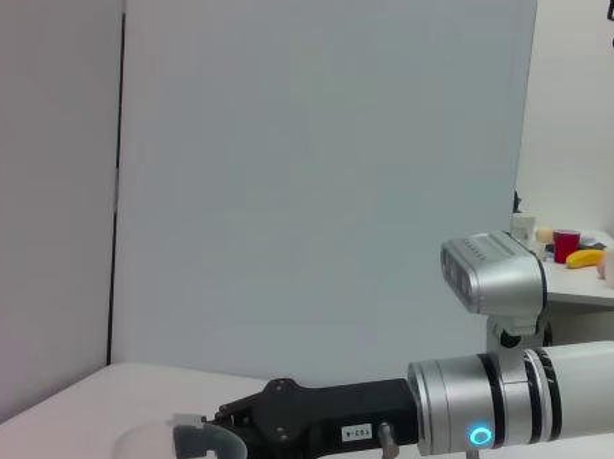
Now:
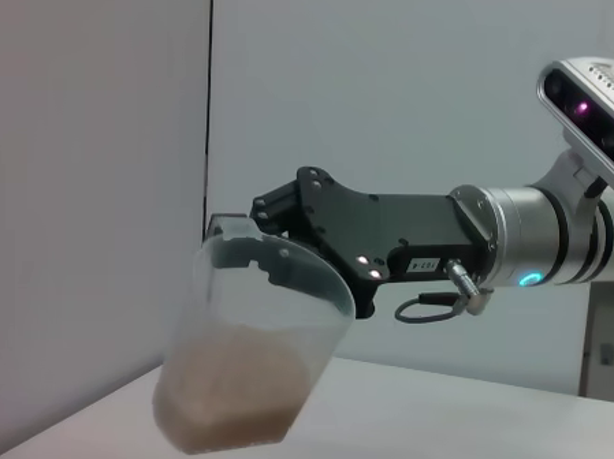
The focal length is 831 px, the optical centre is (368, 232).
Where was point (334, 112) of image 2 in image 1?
[249, 130]
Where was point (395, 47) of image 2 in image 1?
[311, 66]
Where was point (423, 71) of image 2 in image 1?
[338, 91]
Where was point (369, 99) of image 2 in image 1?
[285, 117]
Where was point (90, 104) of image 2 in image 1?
out of view
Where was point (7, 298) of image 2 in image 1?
out of view
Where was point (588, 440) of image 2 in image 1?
out of view
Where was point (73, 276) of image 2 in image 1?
out of view
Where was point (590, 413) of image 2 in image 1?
hidden
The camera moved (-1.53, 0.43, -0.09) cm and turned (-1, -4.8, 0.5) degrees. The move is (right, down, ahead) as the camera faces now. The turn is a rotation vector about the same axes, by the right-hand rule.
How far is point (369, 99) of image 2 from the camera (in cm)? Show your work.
Match in image 1: (285, 117)
Lens distortion: small
Corrected for the turn = (285, 117) rotated by (1, 4.8, -0.5) degrees = (354, 103)
Parallax in x = 354 - 369 = -15 px
Pixels from centre = 354 - 368 = -14 px
Depth = (focal length * move right - pixels from centre * move ahead) / parallax = (831 * (-1.53) - (-14) * (-0.09)) / (-15) = (-1271.43 - 1.26) / (-15) = -1272.69 / (-15) = 84.8 cm
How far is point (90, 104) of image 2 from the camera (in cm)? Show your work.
Match in image 1: out of view, so can't triangulate
Estimated depth: about 67.9 cm
